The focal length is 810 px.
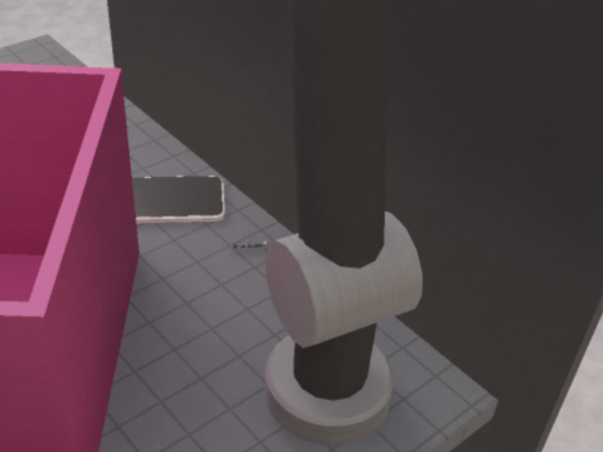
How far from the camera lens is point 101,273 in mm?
654

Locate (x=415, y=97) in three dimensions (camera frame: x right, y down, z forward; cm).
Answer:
(11.5, -12.9, 82.3)

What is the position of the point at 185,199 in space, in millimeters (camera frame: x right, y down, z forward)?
(-132, -30, 914)

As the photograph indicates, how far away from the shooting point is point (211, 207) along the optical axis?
0.91 meters

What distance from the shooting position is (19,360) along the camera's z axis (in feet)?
1.67

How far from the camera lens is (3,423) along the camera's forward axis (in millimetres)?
552

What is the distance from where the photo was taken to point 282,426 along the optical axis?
27.21 inches

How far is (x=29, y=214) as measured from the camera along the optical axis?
2.634 feet

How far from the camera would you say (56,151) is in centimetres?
75.4

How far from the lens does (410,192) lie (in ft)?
2.90

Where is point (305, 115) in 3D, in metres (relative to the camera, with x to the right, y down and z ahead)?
(0.003, -0.074, 0.540)

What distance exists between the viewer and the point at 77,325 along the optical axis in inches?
22.64

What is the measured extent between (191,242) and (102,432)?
0.832 feet
